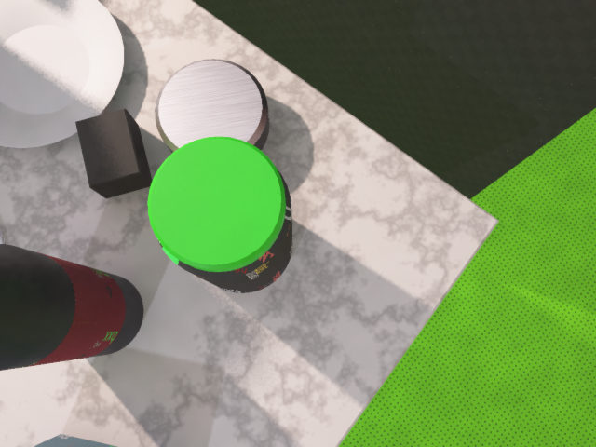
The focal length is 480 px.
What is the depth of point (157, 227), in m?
0.239
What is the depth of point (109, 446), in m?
0.339
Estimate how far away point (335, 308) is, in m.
0.365
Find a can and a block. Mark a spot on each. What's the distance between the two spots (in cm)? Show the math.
Can: pixel (211, 104), depth ≈ 36.1 cm
Block: pixel (114, 154), depth ≈ 35.4 cm
Gap in the image plane ≈ 8.0 cm
Depth gap = 36.1 - 35.4 = 0.7 cm
Distance = √(gap in the image plane² + depth gap²) = √(8.0² + 0.7²) = 8.0 cm
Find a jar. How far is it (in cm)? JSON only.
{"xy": [223, 213], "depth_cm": 24.0}
